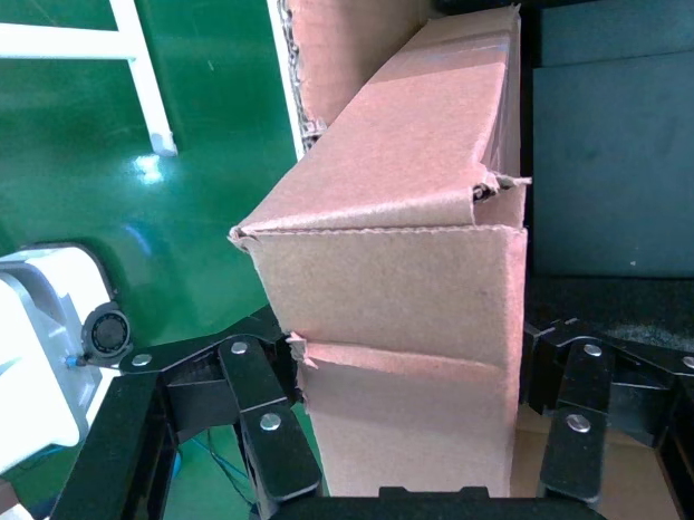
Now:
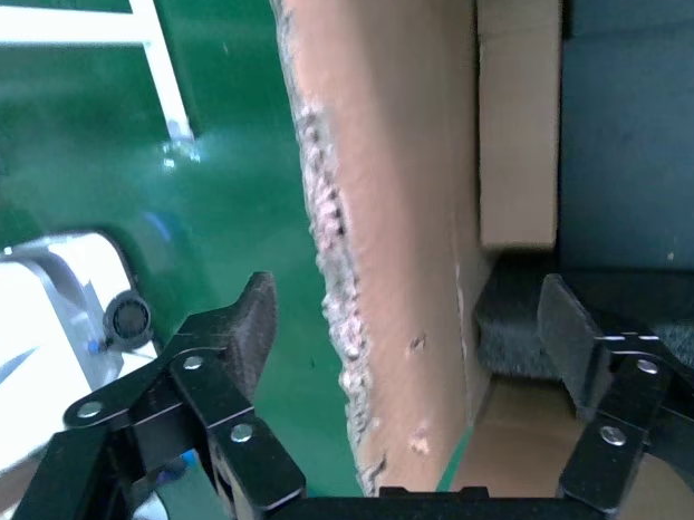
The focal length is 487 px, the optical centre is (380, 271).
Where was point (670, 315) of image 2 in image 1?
[632, 316]
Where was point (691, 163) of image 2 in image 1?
[648, 179]
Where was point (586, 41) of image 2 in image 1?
[552, 68]
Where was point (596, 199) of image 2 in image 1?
[565, 211]
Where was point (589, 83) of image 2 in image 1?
[557, 106]
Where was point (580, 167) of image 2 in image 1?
[550, 182]
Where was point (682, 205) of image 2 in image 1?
[642, 217]
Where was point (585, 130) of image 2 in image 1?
[554, 148]
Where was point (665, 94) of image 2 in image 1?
[624, 117]
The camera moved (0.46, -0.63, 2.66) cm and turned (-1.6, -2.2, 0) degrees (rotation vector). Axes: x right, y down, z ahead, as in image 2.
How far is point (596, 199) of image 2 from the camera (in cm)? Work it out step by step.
In image 1: (565, 211)
Lens distortion: small
With the camera's turn undone = (565, 211) rotated by (1.6, 2.2, 0) degrees = (587, 196)
Parallax in x = 587 - 596 = -9 px, too small to triangulate
Depth by eye ≈ 37.6 cm
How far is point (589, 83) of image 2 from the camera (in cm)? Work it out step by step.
In image 1: (557, 106)
Lens distortion: small
With the camera's turn undone = (557, 106) rotated by (1.6, 2.2, 0) degrees = (580, 88)
Parallax in x = 580 - 589 = -9 px, too small to triangulate
Depth by eye ≈ 33.9 cm
